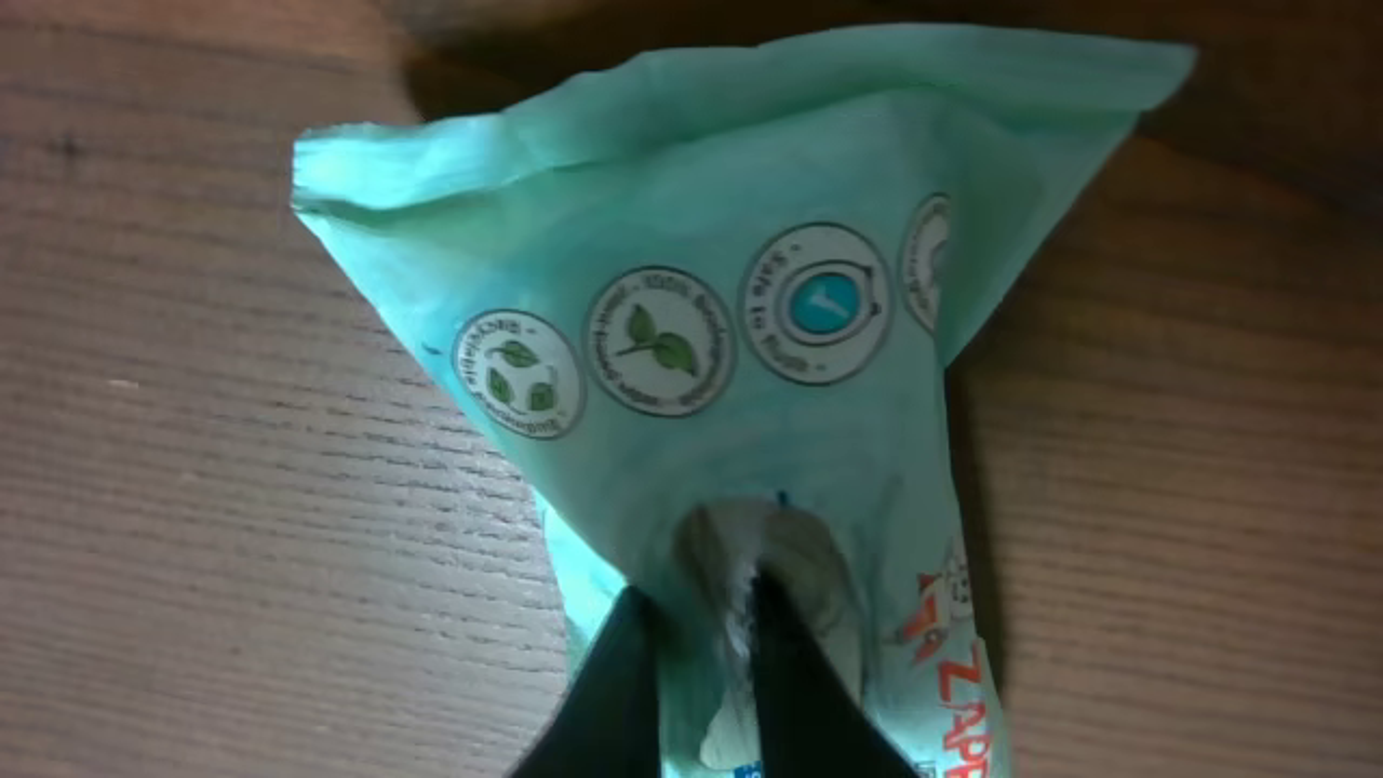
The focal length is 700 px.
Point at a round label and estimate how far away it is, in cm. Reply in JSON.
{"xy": [660, 344], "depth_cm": 7.7}
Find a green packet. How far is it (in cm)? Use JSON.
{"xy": [688, 258], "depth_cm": 7.5}
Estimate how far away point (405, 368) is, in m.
0.105
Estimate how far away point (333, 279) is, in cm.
10.0
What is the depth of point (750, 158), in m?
0.075
